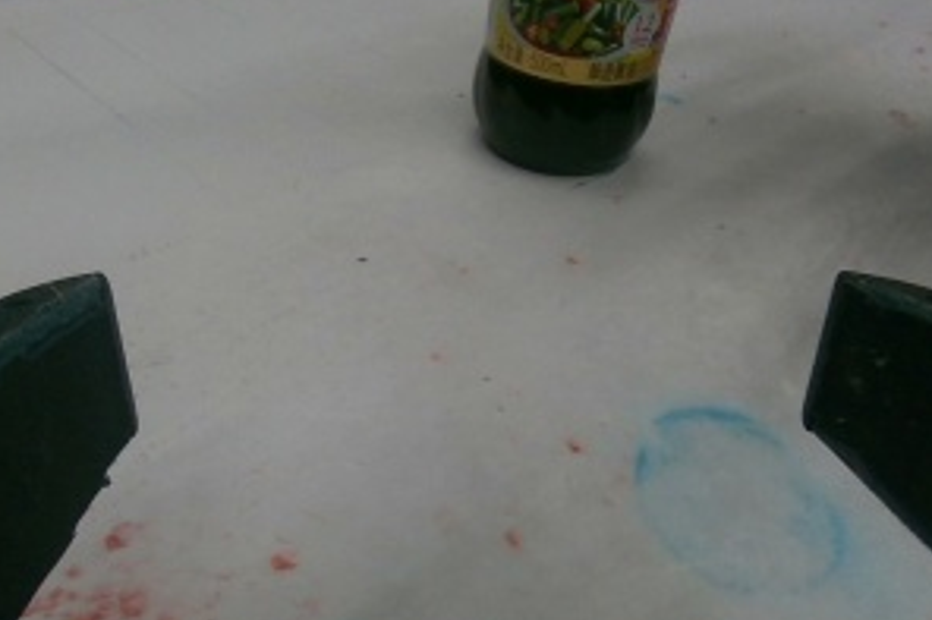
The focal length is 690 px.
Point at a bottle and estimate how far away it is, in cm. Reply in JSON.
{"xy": [580, 17], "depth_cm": 25.9}
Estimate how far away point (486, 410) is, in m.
0.203
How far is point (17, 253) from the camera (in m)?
0.235
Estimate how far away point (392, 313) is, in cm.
23.1
